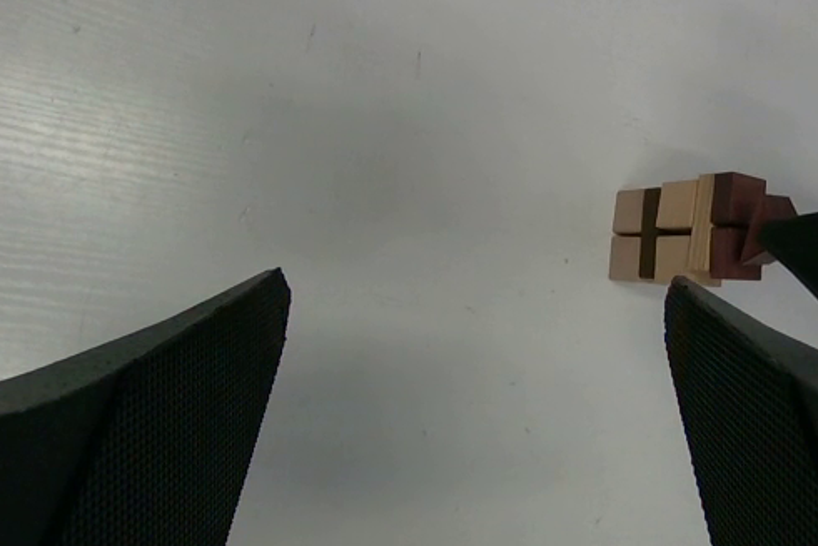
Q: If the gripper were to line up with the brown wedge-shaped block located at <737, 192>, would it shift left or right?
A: Going by the photo, right.
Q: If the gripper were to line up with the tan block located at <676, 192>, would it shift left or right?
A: Going by the photo, right.
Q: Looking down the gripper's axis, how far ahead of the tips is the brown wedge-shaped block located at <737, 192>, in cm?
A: 16.5 cm more.
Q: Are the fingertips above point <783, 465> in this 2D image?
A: Yes.
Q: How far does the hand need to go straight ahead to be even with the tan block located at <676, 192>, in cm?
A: Roughly 18.7 cm ahead of the tips.
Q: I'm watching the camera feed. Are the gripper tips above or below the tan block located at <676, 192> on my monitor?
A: In the photo, the gripper tips are below the tan block located at <676, 192>.
